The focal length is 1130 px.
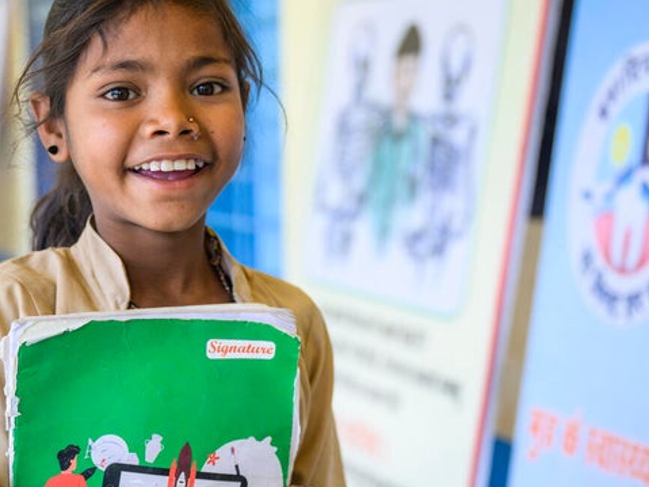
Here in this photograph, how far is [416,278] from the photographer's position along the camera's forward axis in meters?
2.25

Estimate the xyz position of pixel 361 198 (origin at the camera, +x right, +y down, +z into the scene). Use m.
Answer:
(0.08, -0.10, 2.42)

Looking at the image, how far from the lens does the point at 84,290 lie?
1059 millimetres

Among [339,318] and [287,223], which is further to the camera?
[287,223]

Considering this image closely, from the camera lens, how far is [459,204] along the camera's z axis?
2.16 m

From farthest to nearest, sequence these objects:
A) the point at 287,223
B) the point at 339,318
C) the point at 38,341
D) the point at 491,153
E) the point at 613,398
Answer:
the point at 287,223, the point at 339,318, the point at 491,153, the point at 613,398, the point at 38,341

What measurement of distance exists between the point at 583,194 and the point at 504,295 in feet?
0.82

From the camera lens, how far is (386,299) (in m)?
2.33

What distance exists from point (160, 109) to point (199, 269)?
0.21 metres

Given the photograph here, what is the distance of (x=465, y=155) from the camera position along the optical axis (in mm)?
2156

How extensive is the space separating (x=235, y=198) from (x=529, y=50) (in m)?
1.76

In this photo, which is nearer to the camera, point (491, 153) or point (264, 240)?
point (491, 153)

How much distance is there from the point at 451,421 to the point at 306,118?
3.13ft

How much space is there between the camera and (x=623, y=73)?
5.94 feet

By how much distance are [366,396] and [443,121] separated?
0.61m

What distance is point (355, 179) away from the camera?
243 cm

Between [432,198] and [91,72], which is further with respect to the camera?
[432,198]

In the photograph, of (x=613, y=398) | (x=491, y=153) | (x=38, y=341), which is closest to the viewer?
(x=38, y=341)

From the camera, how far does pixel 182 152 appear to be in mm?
1030

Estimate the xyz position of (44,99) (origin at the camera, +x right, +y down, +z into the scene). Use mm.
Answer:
(-277, -142, 1128)

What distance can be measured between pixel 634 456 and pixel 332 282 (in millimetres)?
929

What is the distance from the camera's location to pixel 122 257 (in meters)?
1.11

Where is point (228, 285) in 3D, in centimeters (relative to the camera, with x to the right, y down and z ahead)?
(-10, 4, 118)
